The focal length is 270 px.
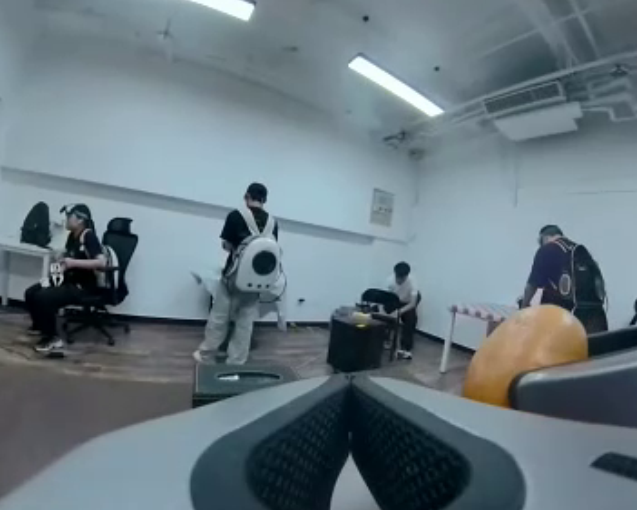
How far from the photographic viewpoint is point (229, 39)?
2762 mm

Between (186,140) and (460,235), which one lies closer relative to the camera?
(186,140)

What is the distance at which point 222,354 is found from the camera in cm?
245.6

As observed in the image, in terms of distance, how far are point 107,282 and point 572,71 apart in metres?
5.076

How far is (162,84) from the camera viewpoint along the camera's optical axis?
2.914 m

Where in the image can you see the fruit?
[527,349]

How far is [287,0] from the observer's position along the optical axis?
2.195 metres

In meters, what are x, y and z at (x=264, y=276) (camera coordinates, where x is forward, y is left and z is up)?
(2.209, 0.438, -0.177)

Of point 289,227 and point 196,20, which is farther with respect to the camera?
point 289,227

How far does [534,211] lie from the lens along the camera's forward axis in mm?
2969

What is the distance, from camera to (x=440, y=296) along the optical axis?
13.622 ft

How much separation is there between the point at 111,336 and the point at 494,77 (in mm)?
5299

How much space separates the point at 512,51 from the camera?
2.187m

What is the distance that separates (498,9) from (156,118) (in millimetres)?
3992

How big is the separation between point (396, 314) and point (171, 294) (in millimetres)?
2834

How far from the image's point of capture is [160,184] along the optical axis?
3.099 meters

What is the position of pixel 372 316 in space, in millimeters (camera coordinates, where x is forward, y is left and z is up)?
(3125, -624, -724)

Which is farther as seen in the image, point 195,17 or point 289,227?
point 289,227
